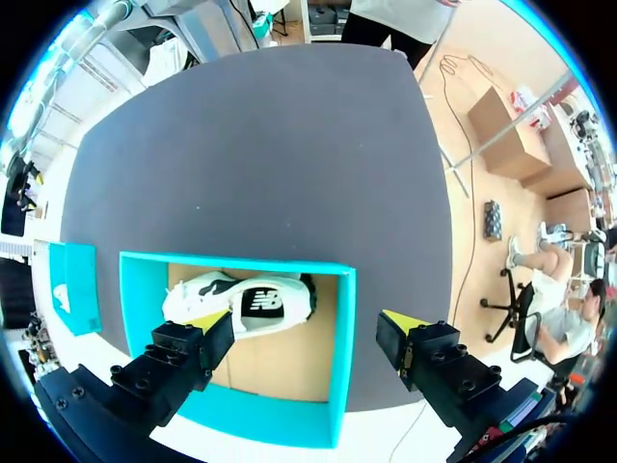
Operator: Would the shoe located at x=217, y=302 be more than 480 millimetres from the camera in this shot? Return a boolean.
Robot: false
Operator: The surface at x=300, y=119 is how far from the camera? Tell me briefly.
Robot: Around 386 millimetres.
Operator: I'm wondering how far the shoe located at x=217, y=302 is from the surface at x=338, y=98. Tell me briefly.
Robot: Around 472 millimetres.
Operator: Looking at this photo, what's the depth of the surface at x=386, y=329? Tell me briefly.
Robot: About 102 millimetres from the camera.
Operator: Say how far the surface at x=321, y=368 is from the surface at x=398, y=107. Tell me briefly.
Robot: Around 586 millimetres.
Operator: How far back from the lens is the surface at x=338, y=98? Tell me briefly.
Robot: Close to 386 millimetres.
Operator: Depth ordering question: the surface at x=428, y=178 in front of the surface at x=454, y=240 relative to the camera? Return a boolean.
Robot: true
